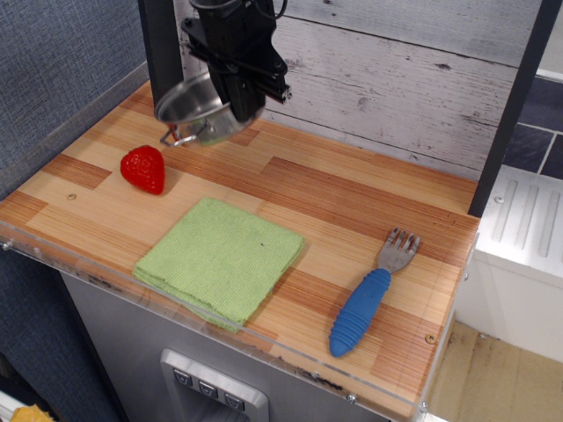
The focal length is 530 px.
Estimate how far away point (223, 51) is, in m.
0.376
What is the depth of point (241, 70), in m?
0.389
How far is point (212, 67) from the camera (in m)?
0.399
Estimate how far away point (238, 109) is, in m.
0.419
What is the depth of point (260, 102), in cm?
43.0
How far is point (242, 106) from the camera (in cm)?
41.0
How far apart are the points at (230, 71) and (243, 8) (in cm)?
5.8
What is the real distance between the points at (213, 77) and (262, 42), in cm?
5.1
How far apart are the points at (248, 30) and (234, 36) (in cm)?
1.4
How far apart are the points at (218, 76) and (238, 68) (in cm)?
1.8
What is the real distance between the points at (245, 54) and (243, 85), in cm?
2.3
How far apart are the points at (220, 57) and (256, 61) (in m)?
0.028
